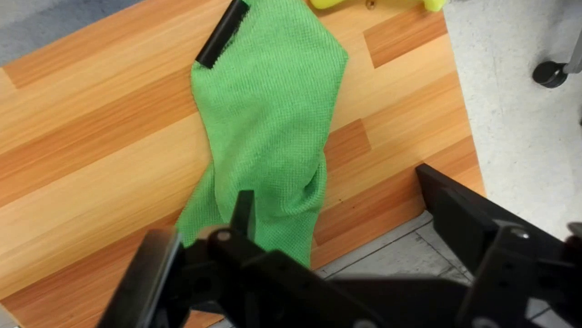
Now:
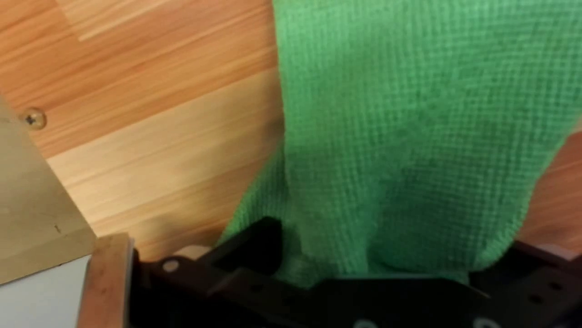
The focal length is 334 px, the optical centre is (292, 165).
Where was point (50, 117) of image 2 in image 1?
out of view
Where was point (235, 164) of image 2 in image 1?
[54, 225]
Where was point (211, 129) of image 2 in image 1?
[35, 209]
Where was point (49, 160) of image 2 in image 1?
out of view
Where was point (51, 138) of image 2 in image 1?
out of view
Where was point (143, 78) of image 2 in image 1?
out of view
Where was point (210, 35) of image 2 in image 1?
[25, 164]
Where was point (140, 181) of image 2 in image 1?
out of view
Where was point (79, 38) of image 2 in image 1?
out of view
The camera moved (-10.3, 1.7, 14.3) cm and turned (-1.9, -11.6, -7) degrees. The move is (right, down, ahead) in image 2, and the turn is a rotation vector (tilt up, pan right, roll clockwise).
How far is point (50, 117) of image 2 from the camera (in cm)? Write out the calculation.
Same point in image 1: out of view, so can't triangulate
Depth ≈ 12.9 cm
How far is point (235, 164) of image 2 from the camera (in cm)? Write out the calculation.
Same point in image 1: (54, 225)
Lens distortion: small
Corrected for the turn = (54, 225) rotated by (1.9, 11.6, 7) degrees = (141, 185)
Disparity in x = 141 - 235 = -94 px
Pixels from centre = 141 - 292 = -151 px
Depth = (focal length · move right - pixels from centre · move ahead) / disparity = (334 · (-10.3) - (-151) · 14.3) / (-94) = (-3440.2 - (-2159.3)) / (-94) = -1280.9 / (-94) = 13.6 cm
